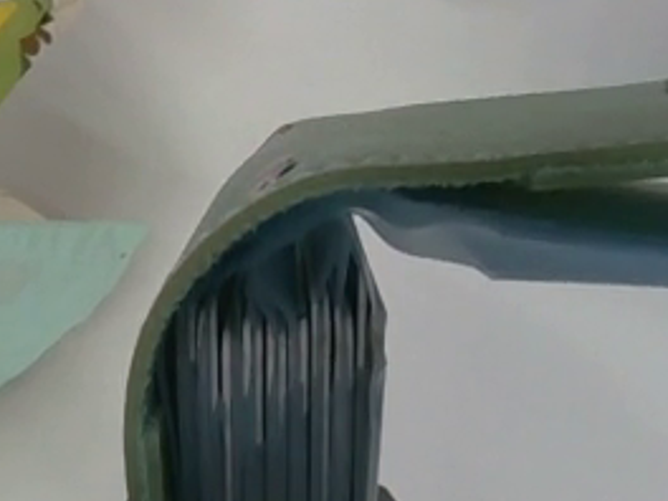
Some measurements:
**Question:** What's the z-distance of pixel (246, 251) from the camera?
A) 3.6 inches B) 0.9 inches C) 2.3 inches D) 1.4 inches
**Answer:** A

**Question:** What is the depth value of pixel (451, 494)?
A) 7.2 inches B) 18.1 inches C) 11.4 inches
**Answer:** B

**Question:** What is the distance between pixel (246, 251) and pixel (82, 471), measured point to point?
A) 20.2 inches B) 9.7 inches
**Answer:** A

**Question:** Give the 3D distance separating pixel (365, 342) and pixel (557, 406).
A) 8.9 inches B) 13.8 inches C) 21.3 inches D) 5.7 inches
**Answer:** B

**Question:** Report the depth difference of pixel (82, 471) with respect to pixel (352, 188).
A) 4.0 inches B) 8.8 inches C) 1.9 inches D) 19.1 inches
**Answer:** D

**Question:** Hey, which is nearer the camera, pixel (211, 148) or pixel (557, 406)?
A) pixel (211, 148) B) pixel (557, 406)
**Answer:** B

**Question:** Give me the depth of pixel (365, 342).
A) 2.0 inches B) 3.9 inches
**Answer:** B

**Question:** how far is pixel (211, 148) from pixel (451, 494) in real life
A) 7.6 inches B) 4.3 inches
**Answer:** A

